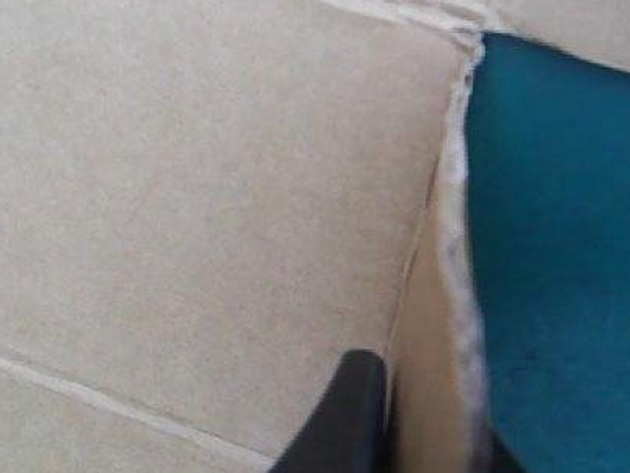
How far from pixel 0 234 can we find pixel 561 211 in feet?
0.385

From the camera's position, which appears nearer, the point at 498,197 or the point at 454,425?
the point at 454,425

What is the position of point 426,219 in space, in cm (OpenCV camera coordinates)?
(2.0, -0.3, 13.9)

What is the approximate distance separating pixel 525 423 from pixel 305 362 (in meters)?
0.045

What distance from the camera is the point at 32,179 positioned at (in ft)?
0.544

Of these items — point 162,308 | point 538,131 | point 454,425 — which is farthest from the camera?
point 162,308

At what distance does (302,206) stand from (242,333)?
0.105 ft

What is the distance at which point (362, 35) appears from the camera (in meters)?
0.131

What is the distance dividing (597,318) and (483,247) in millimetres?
24

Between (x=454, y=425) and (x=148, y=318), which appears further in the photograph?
(x=148, y=318)

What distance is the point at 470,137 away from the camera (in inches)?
5.14

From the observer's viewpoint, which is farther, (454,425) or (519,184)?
(519,184)

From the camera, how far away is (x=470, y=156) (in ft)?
0.433

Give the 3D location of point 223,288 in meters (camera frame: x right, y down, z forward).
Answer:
(-0.018, 0.010, 0.160)

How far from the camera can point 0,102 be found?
161 mm

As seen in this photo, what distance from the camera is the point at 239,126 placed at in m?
0.145

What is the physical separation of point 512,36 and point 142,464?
0.126 m

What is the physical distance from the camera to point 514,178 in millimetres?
131

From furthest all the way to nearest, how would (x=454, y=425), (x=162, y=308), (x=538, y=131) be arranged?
(x=162, y=308) → (x=538, y=131) → (x=454, y=425)

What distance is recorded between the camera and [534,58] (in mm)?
122

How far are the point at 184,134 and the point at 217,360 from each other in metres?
0.049

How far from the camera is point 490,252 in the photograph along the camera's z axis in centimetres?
13.7

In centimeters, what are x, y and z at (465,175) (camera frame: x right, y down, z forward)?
(2.6, -1.1, 13.3)
